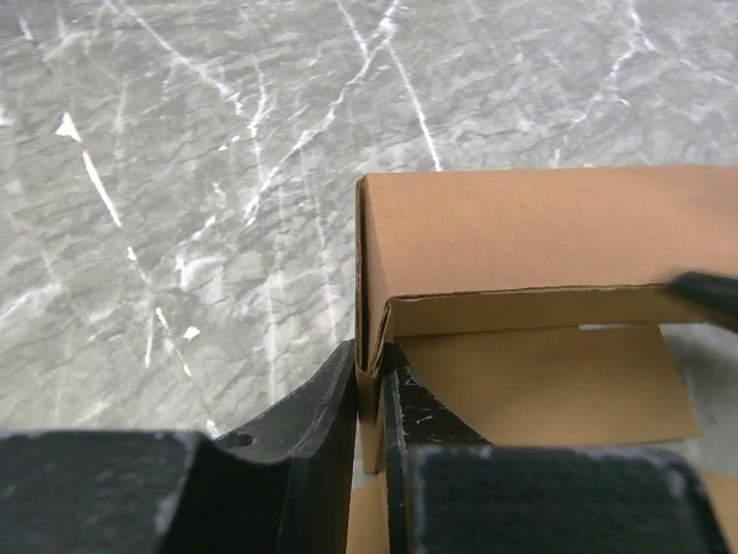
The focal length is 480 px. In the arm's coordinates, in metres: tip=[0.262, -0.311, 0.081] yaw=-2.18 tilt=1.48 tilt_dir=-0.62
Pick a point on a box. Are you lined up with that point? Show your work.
Box: at (488, 270)
Spot straight below the gripper: (371, 354)
Error right in the image ≈ 0.023 m
Error up in the image ≈ -0.001 m
Image right, in the arm's axes = (cos(yaw), sin(yaw)) = (cos(-2.18), sin(-2.18)) = (-0.572, -0.820)
Image up, in the arm's axes = (-sin(yaw), cos(yaw)) = (0.820, -0.572)
Move = error right · image right + error up · image up = 0.023 · (-0.572, -0.820) + (-0.001) · (0.820, -0.572) = (-0.014, -0.018) m
New position = tip + move = (0.262, -0.311) + (-0.014, -0.018) = (0.248, -0.329) m
Length of the move = √((-0.014)² + (-0.018)²) = 0.023 m
Lined up (within 0.02 m)? 0.023 ≥ 0.02, so no
